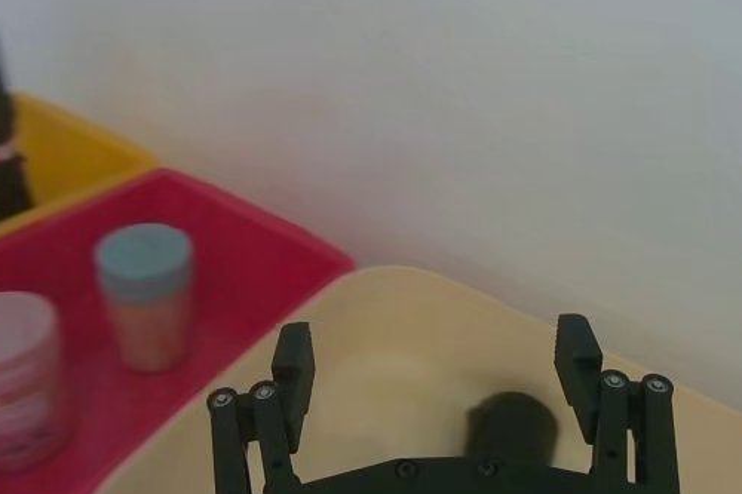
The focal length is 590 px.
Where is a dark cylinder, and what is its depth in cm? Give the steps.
Location: (511, 426)
Opposite edges: (467, 422), (557, 430)
Size in pixels = sqrt((557 - 467)**2 + (430 - 422)**2) = 90 px
True size ~ 5.2 cm
Distance from the camera = focal length * true size / size in pixels = 590 * 5.2 / 90 = 34.1 cm
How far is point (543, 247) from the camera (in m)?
0.381
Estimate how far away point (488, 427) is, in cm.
33.1
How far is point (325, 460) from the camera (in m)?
0.335
